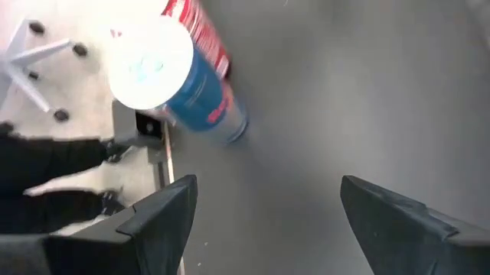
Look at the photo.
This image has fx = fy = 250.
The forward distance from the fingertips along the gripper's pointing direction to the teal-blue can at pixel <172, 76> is 0.041 m.
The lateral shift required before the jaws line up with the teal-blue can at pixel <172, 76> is 0.050 m left.
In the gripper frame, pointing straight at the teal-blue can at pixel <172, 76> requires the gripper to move up.
